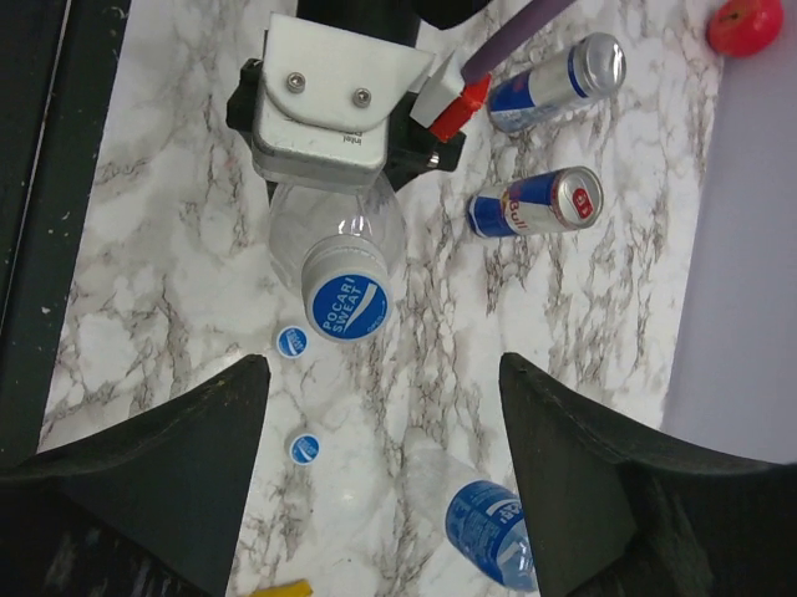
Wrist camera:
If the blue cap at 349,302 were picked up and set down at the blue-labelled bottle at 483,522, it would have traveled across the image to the right.
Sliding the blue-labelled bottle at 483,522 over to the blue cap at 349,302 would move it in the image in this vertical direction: up.
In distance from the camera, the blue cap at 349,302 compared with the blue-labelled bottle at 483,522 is closer.
